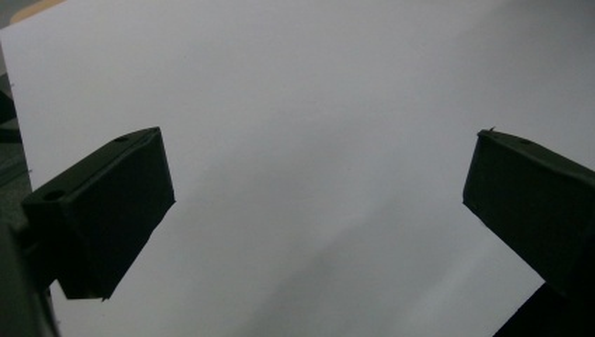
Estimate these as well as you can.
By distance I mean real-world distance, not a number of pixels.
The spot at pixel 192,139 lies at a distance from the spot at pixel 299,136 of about 7.5 cm.
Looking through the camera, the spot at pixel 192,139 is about 21.2 cm away.
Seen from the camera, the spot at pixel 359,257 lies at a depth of 15.3 cm.
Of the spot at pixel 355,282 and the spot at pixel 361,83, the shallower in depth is the spot at pixel 355,282.
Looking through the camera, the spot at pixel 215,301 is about 15.3 cm away.
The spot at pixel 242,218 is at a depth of 17.4 cm.
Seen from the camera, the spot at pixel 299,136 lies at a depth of 19.8 cm.
